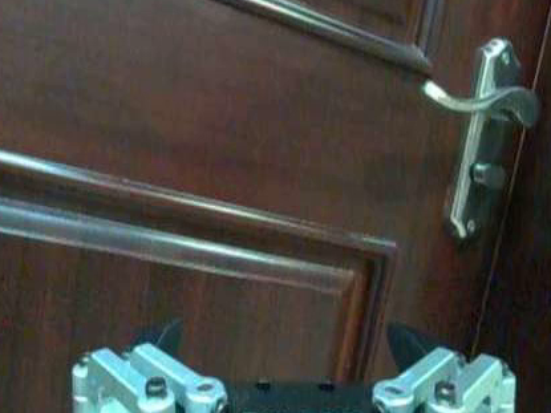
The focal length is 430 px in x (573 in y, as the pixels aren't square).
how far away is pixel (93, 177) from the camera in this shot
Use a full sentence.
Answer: In this image, the depth of pixel (93, 177) is roughly 32.9 cm.
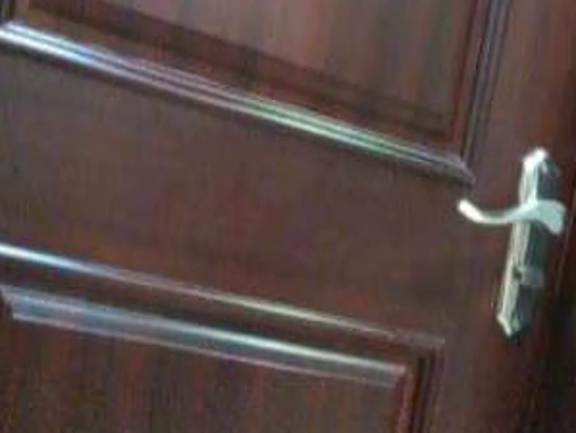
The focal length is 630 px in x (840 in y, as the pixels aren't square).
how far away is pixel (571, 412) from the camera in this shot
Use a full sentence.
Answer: In this image, the depth of pixel (571, 412) is roughly 58.6 cm.
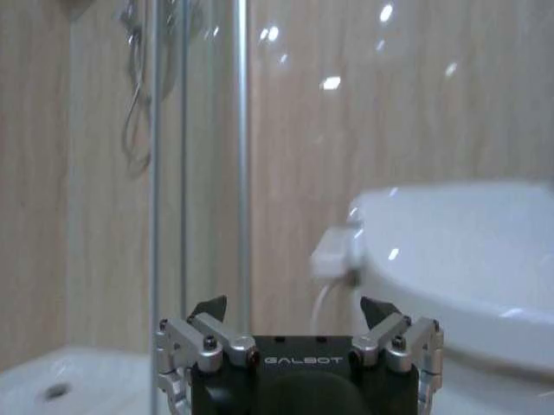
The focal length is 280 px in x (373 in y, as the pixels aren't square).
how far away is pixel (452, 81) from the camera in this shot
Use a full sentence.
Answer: In this image, the depth of pixel (452, 81) is roughly 77.3 cm.
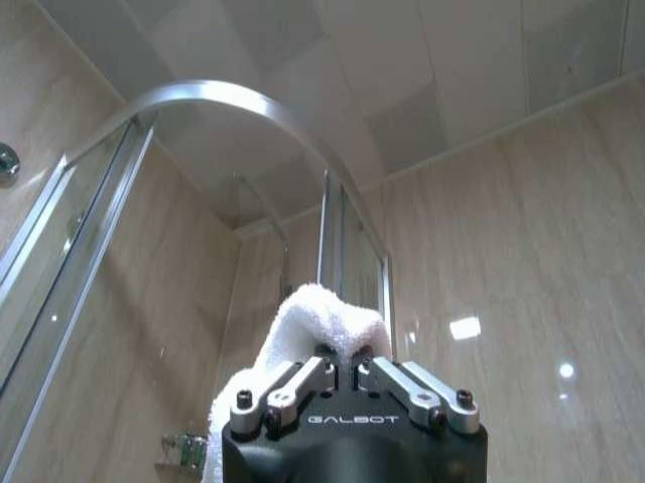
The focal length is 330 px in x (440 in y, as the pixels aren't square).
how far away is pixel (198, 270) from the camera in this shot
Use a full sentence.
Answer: In this image, the depth of pixel (198, 270) is roughly 153.3 cm.
